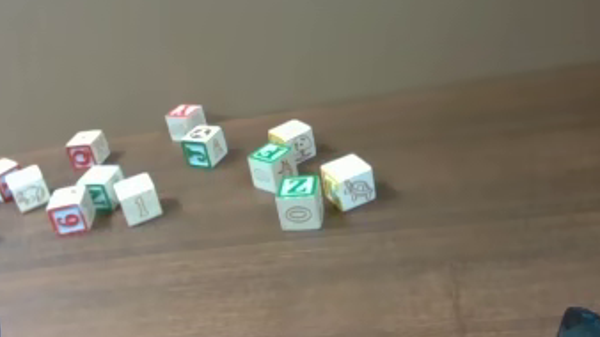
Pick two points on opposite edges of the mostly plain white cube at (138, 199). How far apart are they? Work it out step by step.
True span ≈ 3.9 cm
Opposite edges: (131, 177), (145, 221)
Span in the image = sqrt((145 - 131)^2 + (221 - 177)^2) = 46 px
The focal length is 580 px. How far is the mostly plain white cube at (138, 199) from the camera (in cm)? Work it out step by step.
Distance from the camera = focal length * true span / span in the image = 580 * 3.9 / 46 = 49.2 cm
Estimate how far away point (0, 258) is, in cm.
47.7
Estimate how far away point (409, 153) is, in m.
0.503
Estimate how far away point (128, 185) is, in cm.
48.6
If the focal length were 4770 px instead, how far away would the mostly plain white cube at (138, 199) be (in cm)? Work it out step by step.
Distance from the camera = focal length * true span / span in the image = 4770 * 3.9 / 46 = 404.4 cm
